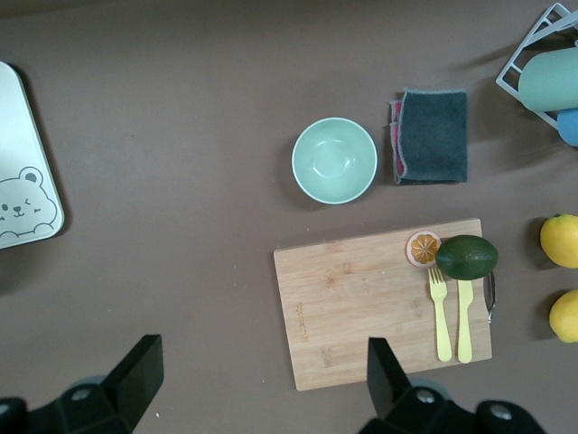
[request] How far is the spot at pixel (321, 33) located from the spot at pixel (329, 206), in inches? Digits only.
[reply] 10.3
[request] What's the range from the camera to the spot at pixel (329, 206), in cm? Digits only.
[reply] 55.1
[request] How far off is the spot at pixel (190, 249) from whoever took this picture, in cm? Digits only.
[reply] 55.4
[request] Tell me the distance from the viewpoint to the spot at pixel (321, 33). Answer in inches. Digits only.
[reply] 20.6
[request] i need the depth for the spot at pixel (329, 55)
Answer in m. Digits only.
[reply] 0.526
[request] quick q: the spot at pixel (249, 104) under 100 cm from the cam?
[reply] Yes.
